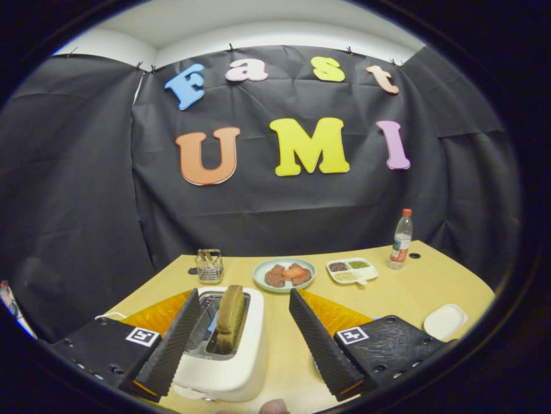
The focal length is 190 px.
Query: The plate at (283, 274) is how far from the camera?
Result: 56.3 cm
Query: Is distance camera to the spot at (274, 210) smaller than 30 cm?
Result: no
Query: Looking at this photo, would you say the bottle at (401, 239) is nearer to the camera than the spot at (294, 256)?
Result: yes
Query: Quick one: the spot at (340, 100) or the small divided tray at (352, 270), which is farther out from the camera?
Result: the spot at (340, 100)
